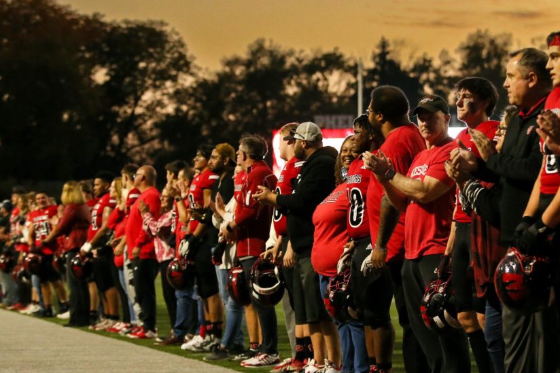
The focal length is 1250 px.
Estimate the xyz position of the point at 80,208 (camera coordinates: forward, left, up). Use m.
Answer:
(18.09, 2.86, -0.31)

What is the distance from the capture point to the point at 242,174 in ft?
39.5

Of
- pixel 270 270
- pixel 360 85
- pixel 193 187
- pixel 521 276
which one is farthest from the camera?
pixel 360 85

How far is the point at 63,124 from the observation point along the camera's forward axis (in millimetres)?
66953

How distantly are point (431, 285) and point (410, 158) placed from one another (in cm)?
118

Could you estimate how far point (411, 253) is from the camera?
8.32m

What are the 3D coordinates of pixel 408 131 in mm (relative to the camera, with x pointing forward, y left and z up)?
(8917, -913, 393)

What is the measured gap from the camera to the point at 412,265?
834 cm

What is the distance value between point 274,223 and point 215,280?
2135 millimetres

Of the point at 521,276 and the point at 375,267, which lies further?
the point at 375,267

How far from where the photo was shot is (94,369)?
37.1ft

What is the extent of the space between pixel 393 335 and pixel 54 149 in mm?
58939

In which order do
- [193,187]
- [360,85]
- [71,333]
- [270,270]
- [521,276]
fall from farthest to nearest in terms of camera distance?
[360,85] → [71,333] → [193,187] → [270,270] → [521,276]

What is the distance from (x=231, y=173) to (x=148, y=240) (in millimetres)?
2286

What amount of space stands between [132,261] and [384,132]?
6798 mm

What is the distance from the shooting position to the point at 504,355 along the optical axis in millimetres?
7556

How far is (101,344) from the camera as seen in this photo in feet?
46.3

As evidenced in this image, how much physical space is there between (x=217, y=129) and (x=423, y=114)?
69.6 meters

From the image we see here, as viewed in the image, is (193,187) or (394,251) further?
(193,187)

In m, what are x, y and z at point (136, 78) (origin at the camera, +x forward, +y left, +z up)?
(73.02, 8.32, 6.26)

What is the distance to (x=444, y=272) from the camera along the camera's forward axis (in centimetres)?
793

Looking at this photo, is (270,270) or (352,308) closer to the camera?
(352,308)

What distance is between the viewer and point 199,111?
251 ft
